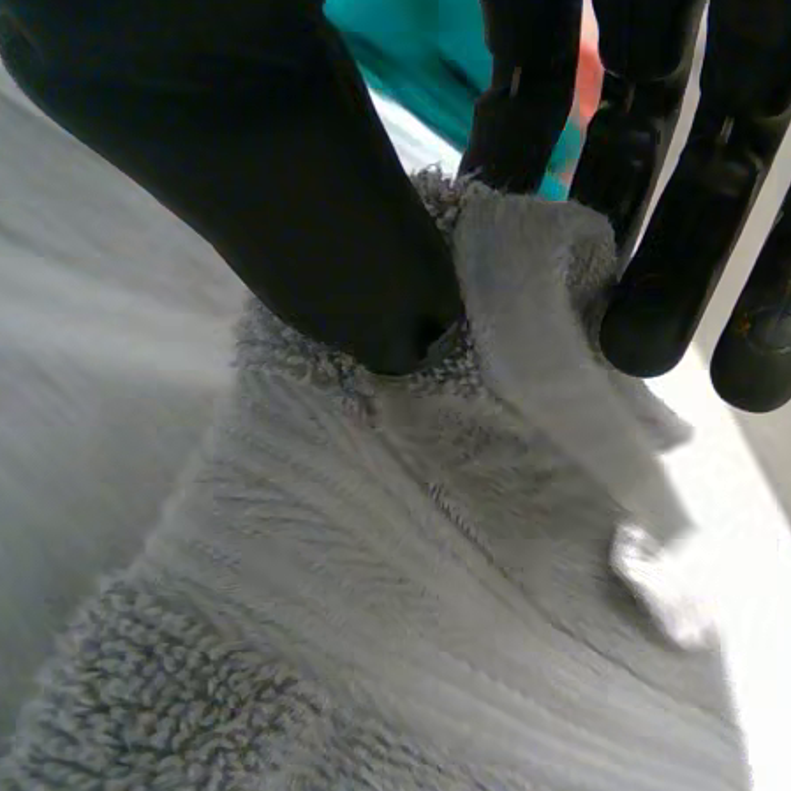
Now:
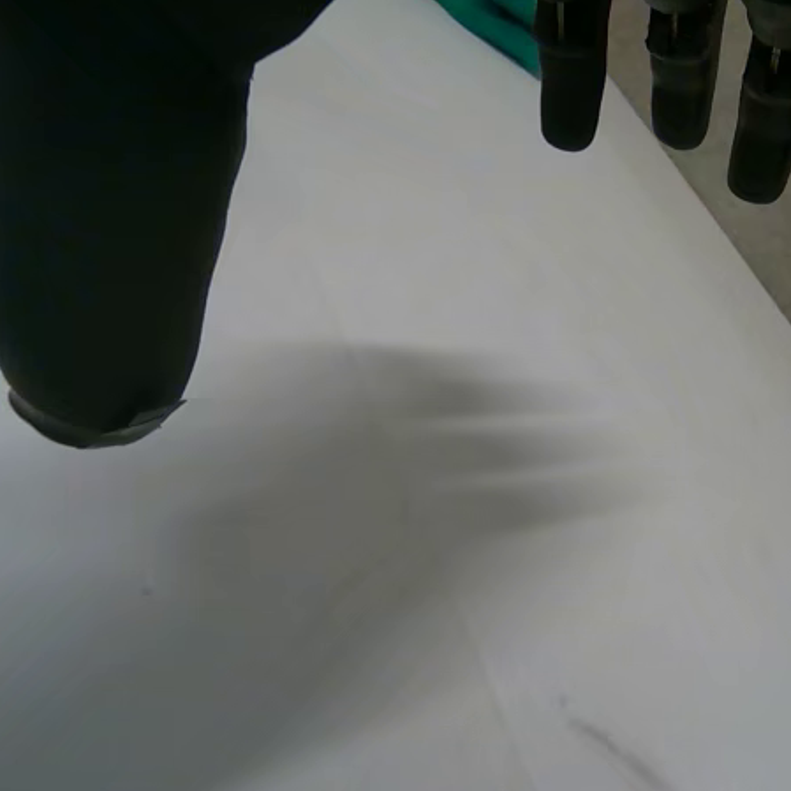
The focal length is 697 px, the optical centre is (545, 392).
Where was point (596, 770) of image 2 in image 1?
out of view
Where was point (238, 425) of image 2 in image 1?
out of view
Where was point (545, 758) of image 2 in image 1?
out of view
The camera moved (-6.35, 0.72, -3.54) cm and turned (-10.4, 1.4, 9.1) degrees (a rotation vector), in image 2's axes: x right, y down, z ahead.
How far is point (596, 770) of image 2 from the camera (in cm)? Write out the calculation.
Same point in image 1: out of view, so can't triangulate
Estimated depth ≈ 19.6 cm
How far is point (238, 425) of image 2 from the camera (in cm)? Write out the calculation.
Same point in image 1: out of view, so can't triangulate
Estimated depth ≈ 18.5 cm
